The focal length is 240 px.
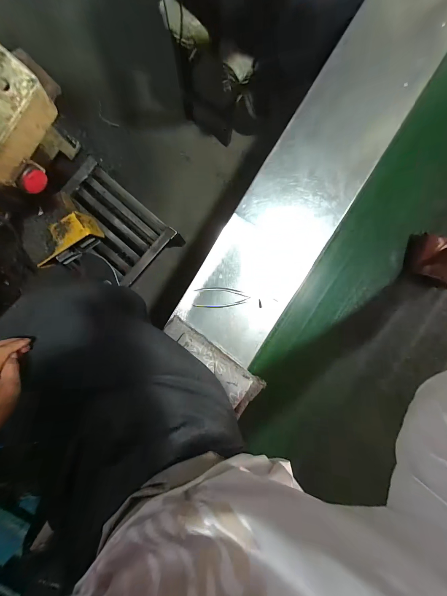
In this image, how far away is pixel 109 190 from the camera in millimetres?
1008

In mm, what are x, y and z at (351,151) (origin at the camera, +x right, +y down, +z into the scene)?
(294, -336, 561)

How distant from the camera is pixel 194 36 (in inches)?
29.93

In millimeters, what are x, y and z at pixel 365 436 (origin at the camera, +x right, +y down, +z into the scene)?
(319, 310, 550)

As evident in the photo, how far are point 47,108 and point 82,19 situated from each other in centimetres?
89.3

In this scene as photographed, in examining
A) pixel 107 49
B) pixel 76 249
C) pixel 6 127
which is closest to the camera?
pixel 6 127

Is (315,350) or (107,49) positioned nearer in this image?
(315,350)

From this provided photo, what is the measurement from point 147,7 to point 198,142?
1.599 ft

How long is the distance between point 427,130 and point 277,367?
1.19m

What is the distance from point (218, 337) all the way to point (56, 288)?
0.82 meters

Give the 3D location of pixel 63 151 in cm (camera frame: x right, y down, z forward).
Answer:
(-74.9, -68.8, 114.7)

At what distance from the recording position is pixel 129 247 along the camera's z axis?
1.03 metres

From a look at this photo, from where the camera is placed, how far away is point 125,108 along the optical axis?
49.66 inches

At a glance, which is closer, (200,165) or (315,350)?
(315,350)

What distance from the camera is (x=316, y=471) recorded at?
0.52 meters

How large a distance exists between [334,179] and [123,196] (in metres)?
0.81

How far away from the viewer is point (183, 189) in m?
1.41

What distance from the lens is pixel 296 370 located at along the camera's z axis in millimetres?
607

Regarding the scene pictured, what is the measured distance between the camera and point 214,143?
4.174ft

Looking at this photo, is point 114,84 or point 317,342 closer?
point 317,342

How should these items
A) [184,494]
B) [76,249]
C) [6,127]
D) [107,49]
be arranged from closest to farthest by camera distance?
1. [184,494]
2. [6,127]
3. [76,249]
4. [107,49]

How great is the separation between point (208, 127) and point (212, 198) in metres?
0.34

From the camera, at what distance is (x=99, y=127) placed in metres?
1.32
